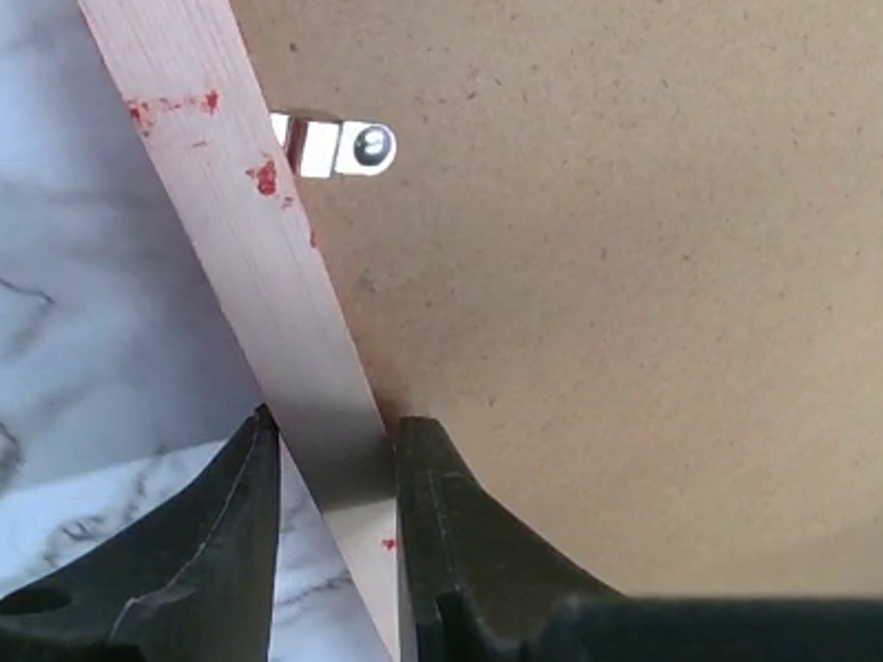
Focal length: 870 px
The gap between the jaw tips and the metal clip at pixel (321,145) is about 0.052 m.
